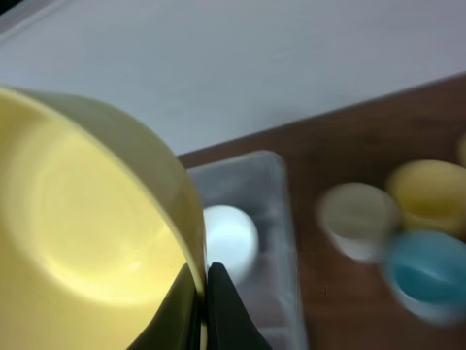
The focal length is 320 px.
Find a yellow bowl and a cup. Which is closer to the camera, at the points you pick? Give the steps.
Yellow bowl: pixel (49, 231), depth ~ 14.4 cm
Cup: pixel (356, 210), depth ~ 36.6 cm
Depths: 14.4 < 36.6
Closer: yellow bowl
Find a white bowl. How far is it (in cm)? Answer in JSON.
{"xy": [232, 239], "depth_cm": 46.7}
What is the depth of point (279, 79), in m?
0.51
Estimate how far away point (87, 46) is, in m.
0.48
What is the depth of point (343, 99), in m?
0.55
